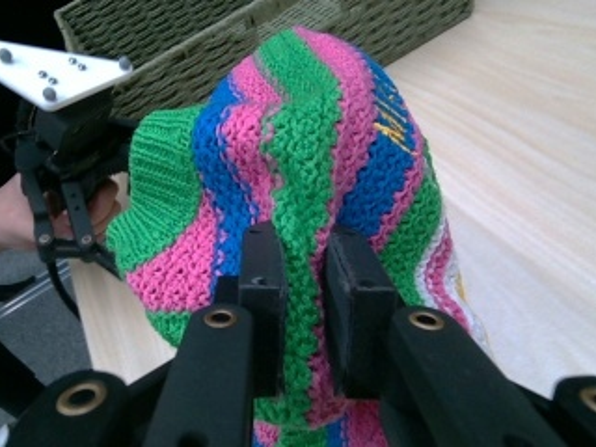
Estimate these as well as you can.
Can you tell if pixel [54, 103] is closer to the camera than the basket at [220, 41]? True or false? True
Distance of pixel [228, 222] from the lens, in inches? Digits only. 4.4
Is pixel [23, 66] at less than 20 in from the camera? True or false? True
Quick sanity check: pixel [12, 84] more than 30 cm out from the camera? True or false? False
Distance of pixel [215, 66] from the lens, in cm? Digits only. 33.0
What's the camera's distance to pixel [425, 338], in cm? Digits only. 6.6
